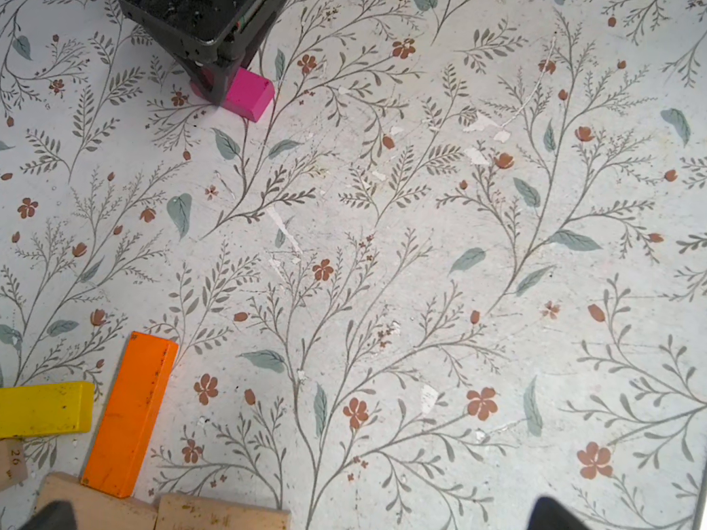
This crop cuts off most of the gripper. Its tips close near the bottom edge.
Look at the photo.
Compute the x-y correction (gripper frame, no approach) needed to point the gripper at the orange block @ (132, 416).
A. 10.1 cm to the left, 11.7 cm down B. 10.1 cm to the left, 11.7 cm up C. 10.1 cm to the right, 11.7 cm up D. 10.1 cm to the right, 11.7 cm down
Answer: A
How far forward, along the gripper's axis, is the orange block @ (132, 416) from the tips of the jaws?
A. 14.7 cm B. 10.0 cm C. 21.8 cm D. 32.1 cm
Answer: A
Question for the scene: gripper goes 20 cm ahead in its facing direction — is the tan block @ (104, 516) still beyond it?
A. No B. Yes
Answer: A
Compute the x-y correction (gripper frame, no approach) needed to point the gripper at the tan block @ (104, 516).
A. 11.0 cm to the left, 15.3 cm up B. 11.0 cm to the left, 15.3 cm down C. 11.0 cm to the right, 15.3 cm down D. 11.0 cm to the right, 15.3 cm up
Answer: B
